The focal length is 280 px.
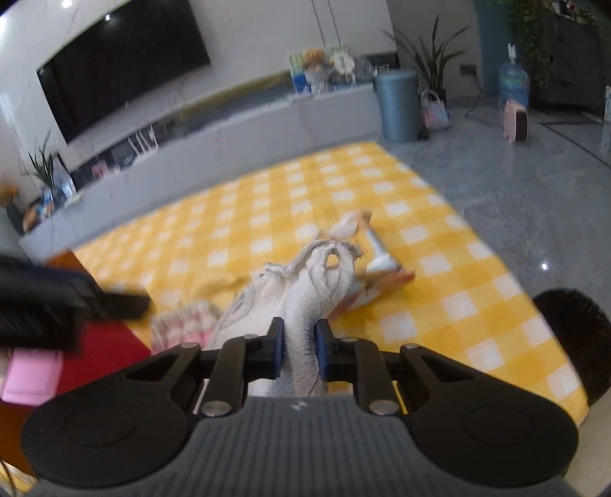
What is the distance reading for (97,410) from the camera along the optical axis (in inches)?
1.83

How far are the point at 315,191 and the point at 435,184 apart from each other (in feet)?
2.918

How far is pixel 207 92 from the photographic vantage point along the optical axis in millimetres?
1556

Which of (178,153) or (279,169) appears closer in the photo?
(279,169)

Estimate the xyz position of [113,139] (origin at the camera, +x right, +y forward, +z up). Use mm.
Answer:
(-1351, 1614, 867)

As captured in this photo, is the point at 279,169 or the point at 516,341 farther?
the point at 279,169

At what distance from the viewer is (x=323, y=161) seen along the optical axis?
505 millimetres

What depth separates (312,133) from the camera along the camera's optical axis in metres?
1.585

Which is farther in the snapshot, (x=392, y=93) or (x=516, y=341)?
(x=392, y=93)

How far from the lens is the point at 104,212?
5.550ft

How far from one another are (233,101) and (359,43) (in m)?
0.924

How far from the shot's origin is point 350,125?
61.78 inches

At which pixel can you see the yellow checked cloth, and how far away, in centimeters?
(267, 213), 41.4 centimeters

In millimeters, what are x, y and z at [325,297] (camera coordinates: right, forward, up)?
(13, 150, -20)

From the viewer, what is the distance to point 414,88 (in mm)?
1246

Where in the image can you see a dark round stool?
(573, 337)

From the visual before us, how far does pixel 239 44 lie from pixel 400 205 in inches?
66.77

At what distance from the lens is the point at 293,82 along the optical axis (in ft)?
5.150

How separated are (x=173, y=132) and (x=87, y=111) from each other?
685mm
